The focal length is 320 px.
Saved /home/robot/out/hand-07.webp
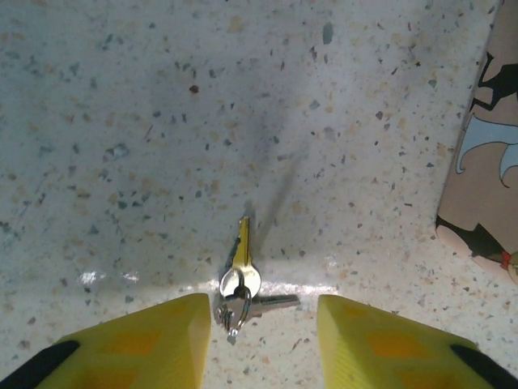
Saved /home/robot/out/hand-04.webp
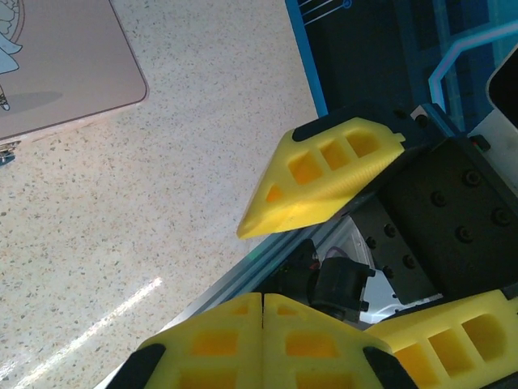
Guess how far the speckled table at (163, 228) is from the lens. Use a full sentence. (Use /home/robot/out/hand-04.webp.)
Along the camera's viewing axis, the speckled table at (163, 228) is 37.8 centimeters out.
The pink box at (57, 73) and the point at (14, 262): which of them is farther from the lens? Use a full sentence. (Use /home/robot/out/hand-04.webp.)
Of the two, the pink box at (57, 73) and the point at (14, 262), the farther is the point at (14, 262).
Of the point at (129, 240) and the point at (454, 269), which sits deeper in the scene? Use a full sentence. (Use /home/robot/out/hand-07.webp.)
Between the point at (129, 240) and the point at (454, 269), the more distant from the lens is the point at (454, 269).
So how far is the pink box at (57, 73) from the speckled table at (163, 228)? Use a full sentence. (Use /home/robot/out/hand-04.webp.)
The pink box at (57, 73) and the speckled table at (163, 228) are 20.0 centimeters apart.
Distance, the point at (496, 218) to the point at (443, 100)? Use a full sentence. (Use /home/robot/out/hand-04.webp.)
The point at (496, 218) and the point at (443, 100) are 54.4 centimeters apart.
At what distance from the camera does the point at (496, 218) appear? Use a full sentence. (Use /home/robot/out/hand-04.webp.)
The point at (496, 218) has a depth from the camera of 10.7 centimeters.
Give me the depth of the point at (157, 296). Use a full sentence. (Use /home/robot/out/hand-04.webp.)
The point at (157, 296) lies at roughly 36.6 centimeters from the camera.
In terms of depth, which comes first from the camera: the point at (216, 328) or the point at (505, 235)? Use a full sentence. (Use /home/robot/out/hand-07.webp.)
Between the point at (216, 328) and the point at (505, 235), the lens is nearest to the point at (505, 235).
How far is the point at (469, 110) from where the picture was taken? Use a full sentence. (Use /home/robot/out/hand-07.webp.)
As far as I can tell, the point at (469, 110) is 10.3 centimeters from the camera.
